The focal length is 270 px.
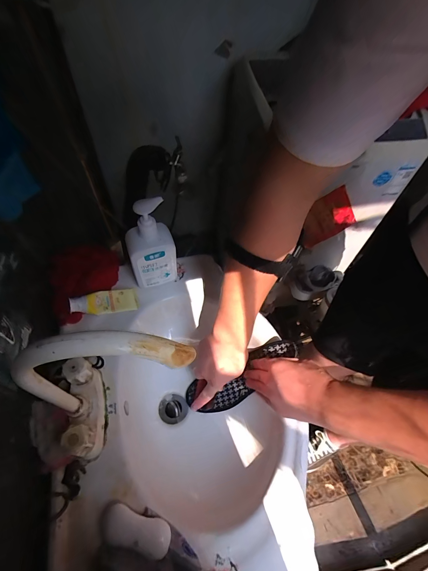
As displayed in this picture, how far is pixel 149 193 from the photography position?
3.104 feet

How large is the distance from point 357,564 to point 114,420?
102.3 centimetres

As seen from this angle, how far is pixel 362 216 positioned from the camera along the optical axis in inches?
36.74

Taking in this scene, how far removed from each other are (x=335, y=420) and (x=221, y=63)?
1019 mm

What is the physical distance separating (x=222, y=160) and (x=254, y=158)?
0.520 feet

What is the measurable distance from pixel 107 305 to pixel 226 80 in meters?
0.863

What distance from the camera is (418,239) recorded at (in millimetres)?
446

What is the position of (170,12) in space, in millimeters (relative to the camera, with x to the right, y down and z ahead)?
(-112, -672, 729)

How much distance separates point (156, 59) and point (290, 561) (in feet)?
3.603

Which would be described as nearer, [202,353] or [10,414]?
[10,414]

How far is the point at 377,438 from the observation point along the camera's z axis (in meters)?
0.289

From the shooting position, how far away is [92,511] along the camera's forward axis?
1.091ft

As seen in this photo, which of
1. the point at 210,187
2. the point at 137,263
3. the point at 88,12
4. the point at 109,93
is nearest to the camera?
the point at 137,263

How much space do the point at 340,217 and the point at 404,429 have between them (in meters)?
0.761

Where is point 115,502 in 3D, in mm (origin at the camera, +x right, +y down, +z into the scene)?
(-133, 293, 333)

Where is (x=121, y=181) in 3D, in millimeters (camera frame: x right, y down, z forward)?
(-372, -402, 1095)

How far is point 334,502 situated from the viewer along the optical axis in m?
0.904

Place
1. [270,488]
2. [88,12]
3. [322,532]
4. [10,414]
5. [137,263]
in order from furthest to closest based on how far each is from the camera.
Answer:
1. [322,532]
2. [88,12]
3. [137,263]
4. [270,488]
5. [10,414]

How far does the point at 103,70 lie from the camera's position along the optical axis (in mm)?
690

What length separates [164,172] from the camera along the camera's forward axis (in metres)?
0.911

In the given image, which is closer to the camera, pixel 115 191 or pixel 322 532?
pixel 322 532

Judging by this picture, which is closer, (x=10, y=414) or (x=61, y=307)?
(x=10, y=414)

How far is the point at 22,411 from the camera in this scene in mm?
334
